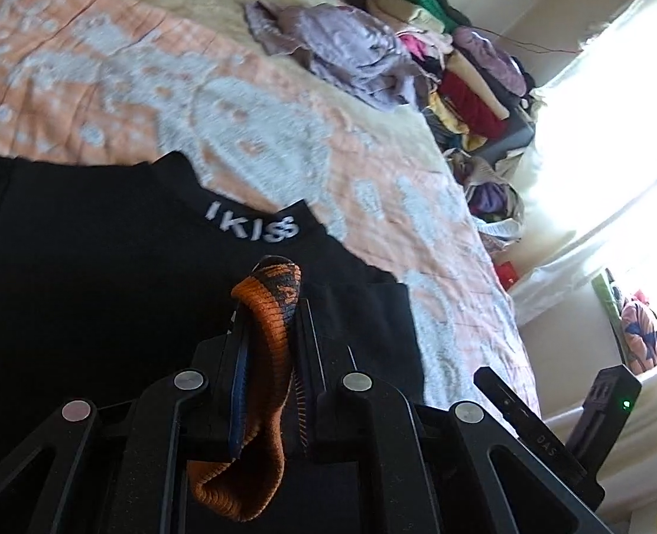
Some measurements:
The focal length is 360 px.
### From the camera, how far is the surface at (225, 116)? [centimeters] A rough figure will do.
36 centimeters

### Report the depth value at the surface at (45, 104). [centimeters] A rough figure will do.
20 centimeters

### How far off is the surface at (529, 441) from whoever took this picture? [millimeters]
213 millimeters

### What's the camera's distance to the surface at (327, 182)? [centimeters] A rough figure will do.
43 centimeters

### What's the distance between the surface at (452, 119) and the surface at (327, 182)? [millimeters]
1531 millimeters

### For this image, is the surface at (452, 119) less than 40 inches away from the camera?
no

